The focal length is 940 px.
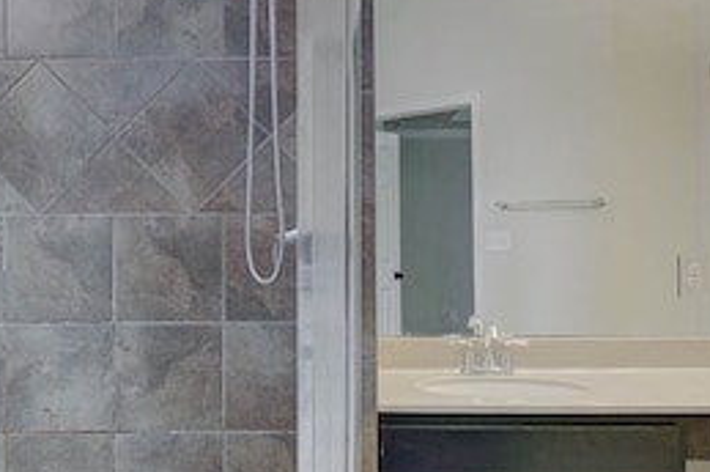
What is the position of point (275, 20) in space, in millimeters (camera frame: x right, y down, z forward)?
(-192, -512, 2254)

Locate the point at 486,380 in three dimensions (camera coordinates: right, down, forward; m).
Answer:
(0.36, 0.40, 2.60)

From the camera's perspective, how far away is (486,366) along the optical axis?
104 inches

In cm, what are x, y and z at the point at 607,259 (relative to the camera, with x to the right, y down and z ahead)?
(72, 7, 274)

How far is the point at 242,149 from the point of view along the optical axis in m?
2.29

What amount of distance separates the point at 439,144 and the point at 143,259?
89 centimetres

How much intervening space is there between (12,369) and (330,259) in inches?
44.4

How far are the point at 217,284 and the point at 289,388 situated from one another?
1.02ft

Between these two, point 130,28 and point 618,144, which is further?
point 618,144

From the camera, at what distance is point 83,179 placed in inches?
89.1

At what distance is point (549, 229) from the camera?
2.73 metres

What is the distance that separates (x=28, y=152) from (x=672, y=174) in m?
1.78

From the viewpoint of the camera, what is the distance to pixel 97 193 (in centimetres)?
227

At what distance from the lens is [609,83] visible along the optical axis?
277 centimetres

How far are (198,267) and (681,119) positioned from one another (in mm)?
1462

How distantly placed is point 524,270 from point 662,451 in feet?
2.20

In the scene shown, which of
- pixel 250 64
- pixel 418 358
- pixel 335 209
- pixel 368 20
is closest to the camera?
pixel 335 209

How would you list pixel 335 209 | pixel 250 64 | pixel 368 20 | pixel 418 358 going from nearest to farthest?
pixel 335 209, pixel 368 20, pixel 250 64, pixel 418 358

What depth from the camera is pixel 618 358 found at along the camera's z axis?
2.74 meters

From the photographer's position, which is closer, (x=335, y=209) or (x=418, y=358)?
(x=335, y=209)

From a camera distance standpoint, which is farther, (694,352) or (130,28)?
(694,352)

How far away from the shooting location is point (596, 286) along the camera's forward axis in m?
2.74

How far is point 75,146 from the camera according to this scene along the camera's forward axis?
226 cm
